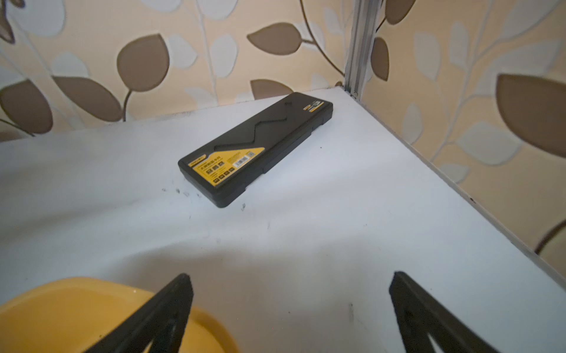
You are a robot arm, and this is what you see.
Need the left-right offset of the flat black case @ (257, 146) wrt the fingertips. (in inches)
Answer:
left: 1.6
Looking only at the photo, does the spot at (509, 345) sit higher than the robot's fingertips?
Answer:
no
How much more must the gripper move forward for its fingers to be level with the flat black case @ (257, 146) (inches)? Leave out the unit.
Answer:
7.3
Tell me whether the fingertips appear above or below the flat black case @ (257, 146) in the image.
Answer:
below
